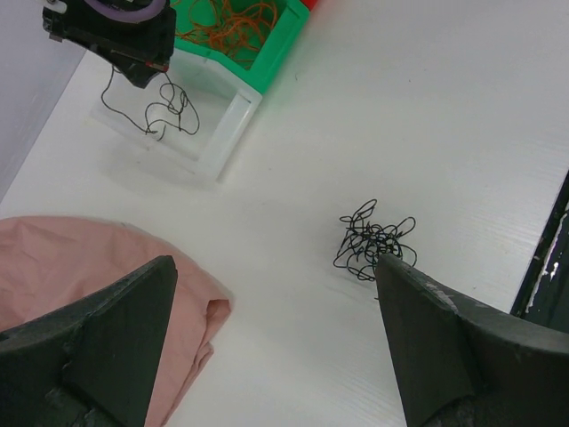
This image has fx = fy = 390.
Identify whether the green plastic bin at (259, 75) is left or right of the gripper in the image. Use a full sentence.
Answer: In the photo, the green plastic bin at (259, 75) is found to the left of the gripper.
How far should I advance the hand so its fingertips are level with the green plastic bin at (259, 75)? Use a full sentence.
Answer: Only counting the approach direction, the green plastic bin at (259, 75) is forward of the fingertip plane by 33.2 centimetres.
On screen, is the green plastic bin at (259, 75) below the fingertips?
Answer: No.
